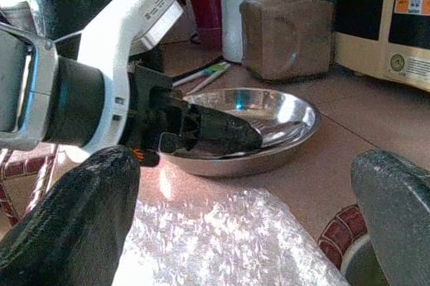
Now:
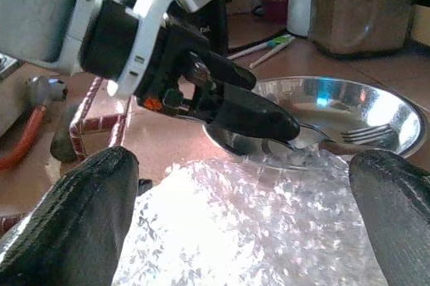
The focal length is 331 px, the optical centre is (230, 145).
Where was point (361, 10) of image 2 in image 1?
[287, 38]
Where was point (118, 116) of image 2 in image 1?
[46, 157]
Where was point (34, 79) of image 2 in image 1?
out of view
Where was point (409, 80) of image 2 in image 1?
[336, 102]
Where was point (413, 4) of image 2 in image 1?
[332, 32]
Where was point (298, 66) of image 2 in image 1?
hidden
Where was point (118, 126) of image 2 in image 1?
[45, 167]
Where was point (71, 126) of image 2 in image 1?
out of view
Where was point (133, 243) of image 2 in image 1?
out of view
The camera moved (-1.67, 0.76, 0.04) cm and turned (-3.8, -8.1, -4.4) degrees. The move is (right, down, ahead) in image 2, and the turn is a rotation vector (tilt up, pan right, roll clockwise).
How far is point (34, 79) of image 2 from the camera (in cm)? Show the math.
Same point in image 1: out of view, so can't triangulate
Depth ≈ 58.9 cm
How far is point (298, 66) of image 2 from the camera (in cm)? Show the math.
Same point in image 1: hidden, so can't triangulate
Depth ≈ 44.7 cm
